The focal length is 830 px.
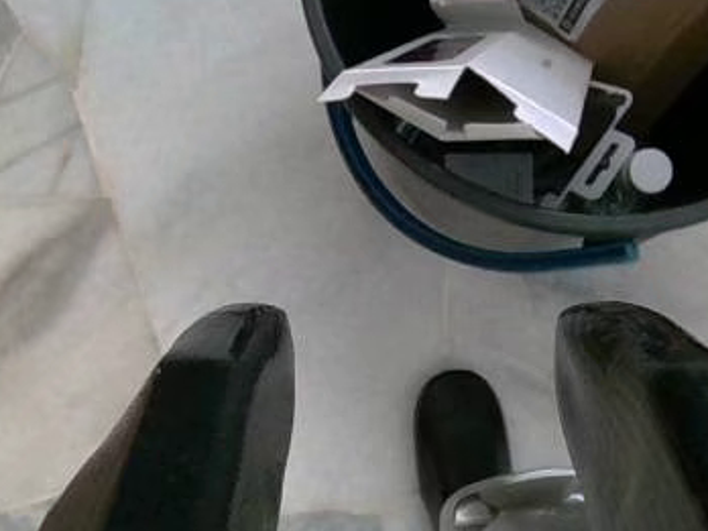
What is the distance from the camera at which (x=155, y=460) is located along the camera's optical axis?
6.3cm

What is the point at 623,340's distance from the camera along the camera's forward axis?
0.272 feet

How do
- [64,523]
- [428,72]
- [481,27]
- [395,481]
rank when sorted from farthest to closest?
[395,481] → [481,27] → [428,72] → [64,523]

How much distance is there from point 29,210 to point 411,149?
44.4 cm

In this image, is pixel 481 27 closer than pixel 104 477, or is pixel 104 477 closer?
pixel 104 477

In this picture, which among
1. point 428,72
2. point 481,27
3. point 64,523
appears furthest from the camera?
point 481,27

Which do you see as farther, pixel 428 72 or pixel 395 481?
pixel 395 481

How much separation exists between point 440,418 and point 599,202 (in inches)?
8.30

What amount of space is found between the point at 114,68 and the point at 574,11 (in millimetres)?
398

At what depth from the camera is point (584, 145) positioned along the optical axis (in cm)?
55.3

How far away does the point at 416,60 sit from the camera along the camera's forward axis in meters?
0.39

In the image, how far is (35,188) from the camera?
28.22 inches

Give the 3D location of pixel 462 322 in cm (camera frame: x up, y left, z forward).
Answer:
(-4.5, -8.7, 66.5)

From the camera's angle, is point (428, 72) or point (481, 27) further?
point (481, 27)

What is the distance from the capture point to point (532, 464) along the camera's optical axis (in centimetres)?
64.3

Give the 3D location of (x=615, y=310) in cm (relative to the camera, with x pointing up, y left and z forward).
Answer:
(-0.5, -2.9, 9.1)

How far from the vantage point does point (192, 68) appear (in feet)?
2.36

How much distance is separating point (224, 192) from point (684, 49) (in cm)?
37.5

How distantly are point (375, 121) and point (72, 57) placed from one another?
1.449 feet

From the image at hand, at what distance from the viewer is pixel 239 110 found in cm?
71.1

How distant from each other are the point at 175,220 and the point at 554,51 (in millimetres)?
345

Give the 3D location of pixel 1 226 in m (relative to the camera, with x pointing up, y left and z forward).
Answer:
(0.034, 0.308, 0.715)

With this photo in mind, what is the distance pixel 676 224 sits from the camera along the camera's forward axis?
0.39m
